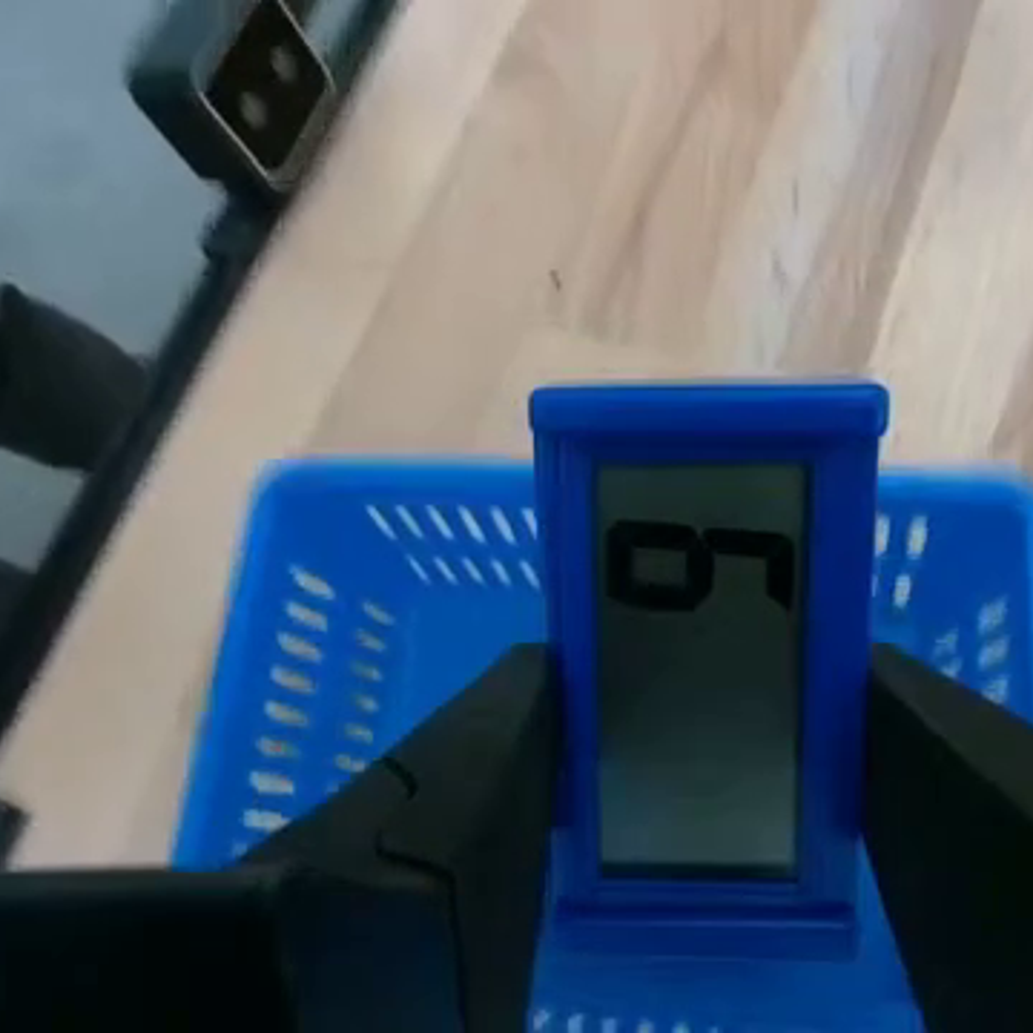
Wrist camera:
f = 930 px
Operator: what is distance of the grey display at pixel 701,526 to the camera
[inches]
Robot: 3.6
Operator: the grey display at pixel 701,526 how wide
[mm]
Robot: 20
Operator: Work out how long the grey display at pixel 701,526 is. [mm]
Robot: 44
